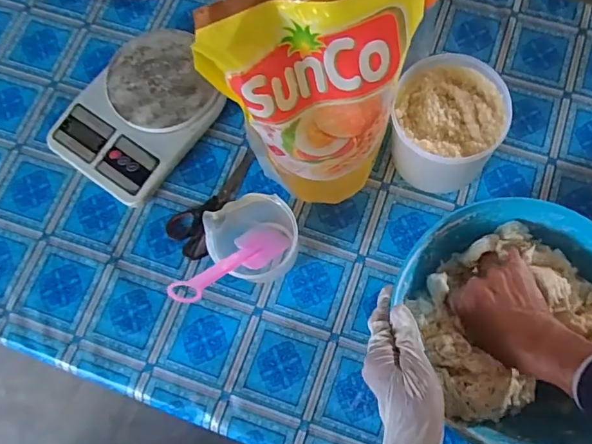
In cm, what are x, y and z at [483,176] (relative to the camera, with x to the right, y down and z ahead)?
(23.6, -5.7, 57.7)

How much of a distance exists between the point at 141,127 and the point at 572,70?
56.1 centimetres

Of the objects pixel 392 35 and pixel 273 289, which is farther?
pixel 273 289

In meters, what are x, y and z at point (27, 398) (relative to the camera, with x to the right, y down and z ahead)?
(-0.655, 0.439, 1.272)

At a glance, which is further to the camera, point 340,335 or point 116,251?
point 116,251

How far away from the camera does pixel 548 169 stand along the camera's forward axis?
568 millimetres

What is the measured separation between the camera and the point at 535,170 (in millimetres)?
572

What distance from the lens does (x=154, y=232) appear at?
0.62 metres

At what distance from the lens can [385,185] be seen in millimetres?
598

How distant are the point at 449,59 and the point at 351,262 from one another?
258mm

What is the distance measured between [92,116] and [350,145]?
1.167 ft

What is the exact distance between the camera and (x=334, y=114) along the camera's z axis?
0.45 meters

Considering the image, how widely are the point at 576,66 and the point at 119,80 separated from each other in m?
0.59

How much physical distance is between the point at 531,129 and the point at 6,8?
0.74 meters

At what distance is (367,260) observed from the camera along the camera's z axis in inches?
22.66

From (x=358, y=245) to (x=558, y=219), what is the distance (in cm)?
22.7

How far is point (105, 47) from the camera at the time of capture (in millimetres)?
707

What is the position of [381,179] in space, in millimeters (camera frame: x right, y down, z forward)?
(111, -53, 601)

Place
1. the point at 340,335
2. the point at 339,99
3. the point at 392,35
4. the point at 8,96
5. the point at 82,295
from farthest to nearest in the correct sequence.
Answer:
the point at 8,96
the point at 82,295
the point at 340,335
the point at 339,99
the point at 392,35

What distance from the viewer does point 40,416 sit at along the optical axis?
1260mm

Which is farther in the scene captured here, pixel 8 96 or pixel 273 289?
pixel 8 96

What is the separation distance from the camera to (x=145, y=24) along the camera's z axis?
712mm

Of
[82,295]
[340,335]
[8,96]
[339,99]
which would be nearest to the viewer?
[339,99]
